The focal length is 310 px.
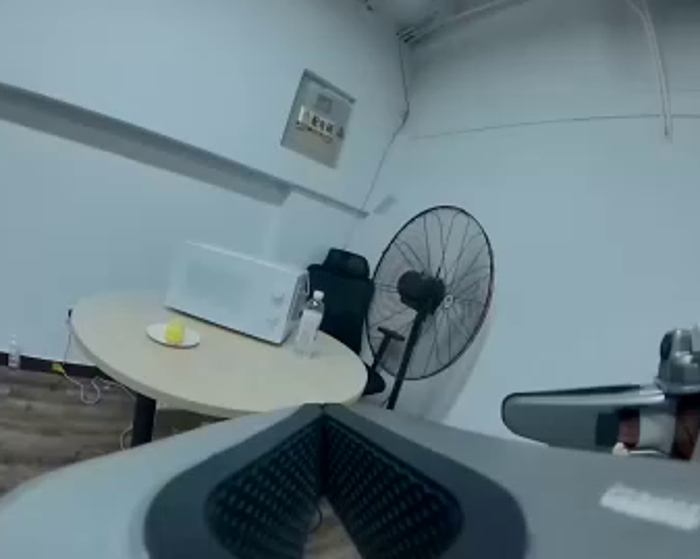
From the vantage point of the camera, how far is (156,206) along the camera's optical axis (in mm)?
1565

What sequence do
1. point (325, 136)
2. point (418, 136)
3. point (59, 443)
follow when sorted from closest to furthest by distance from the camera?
point (59, 443) → point (325, 136) → point (418, 136)

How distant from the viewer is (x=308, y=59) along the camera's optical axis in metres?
1.78

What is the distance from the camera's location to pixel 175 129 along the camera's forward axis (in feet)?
4.63

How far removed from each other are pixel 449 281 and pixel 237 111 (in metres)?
1.48

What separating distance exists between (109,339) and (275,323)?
0.51 meters

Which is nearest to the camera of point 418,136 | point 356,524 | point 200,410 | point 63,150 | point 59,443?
point 356,524

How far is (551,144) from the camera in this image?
1535mm

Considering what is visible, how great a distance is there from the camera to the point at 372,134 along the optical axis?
7.329 ft

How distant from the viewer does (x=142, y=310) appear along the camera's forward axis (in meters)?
0.93

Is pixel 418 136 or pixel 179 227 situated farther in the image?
pixel 418 136

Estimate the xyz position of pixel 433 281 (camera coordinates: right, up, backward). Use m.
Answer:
(0.369, -0.011, -1.385)

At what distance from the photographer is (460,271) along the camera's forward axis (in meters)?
1.34

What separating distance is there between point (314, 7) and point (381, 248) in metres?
1.79

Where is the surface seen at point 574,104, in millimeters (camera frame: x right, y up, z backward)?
(1291, 947, -1444)

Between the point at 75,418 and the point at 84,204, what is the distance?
3.691 ft

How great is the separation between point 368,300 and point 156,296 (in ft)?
4.67

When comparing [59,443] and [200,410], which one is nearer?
[200,410]

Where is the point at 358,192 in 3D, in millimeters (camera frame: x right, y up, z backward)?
(68, 644, -2264)

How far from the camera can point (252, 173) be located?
1.88m

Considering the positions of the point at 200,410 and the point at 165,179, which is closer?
the point at 200,410

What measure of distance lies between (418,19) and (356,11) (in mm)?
521

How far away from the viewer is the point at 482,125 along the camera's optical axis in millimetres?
1851
